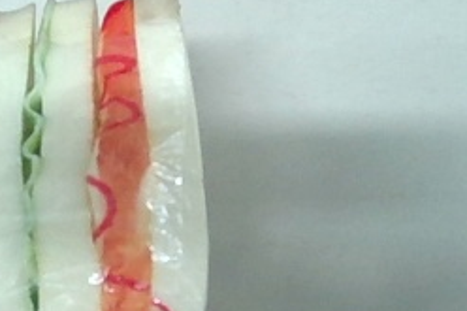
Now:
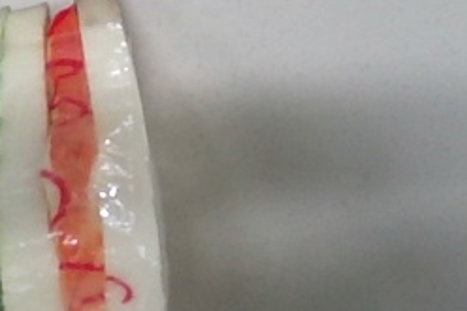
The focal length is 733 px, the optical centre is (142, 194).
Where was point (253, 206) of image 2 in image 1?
[330, 189]
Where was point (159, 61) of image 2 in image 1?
[273, 67]
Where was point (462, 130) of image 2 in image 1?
out of view
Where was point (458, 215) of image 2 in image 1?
out of view
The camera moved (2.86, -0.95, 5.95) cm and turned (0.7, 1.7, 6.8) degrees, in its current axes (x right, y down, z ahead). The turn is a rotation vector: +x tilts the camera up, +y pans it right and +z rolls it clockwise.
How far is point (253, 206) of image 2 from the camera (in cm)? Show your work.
Same point in image 1: (330, 189)
Lens distortion: small
Corrected for the turn = (330, 189) rotated by (-0.7, -1.7, -6.8) degrees = (306, 177)
Shift in x = 306 − 253 = 53 px
Pixels from centre = 306 − 142 = 164 px
Depth = (focal length × move right − pixels from centre × move ahead) / shift = (733 × 2.86 − 164 × 5.95) / 53 = (2096.38 − 975.8) / 53 = 1120.58 / 53 = 21.1 cm
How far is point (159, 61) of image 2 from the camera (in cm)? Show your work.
Same point in image 1: (273, 67)
Lens distortion: small
Corrected for the turn = (273, 67) rotated by (-0.7, -1.7, -6.8) degrees = (235, 64)
Shift in x = 235 − 159 = 76 px
Pixels from centre = 235 − 142 = 93 px
Depth = (focal length × move right − pixels from centre × move ahead) / shift = (733 × 2.86 − 93 × 5.95) / 76 = (2096.38 − 553.35) / 76 = 1543.03 / 76 = 20.3 cm
